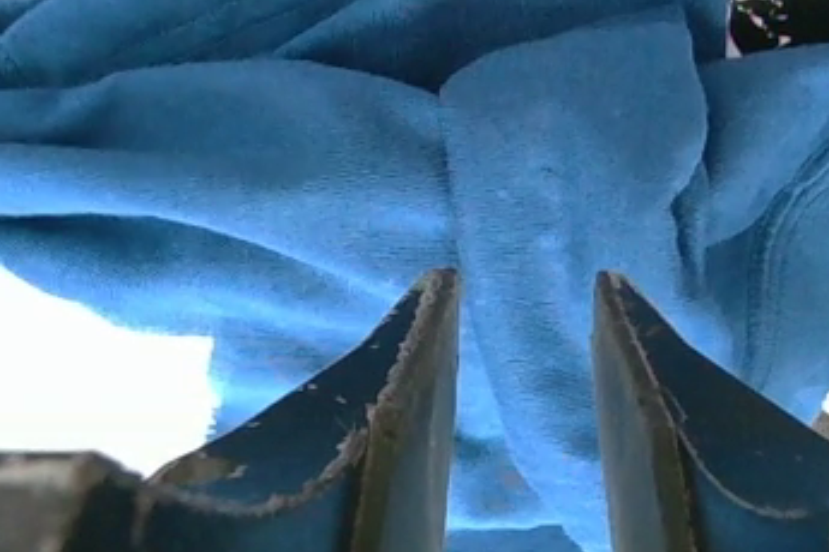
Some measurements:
<question>What's the remaining forward stroke to the cloth seen at (436, 49)?</question>
<answer>5.9 centimeters</answer>
<question>Is the cloth seen at (436, 49) sitting left or right of the fingertips?</question>
<answer>Left</answer>
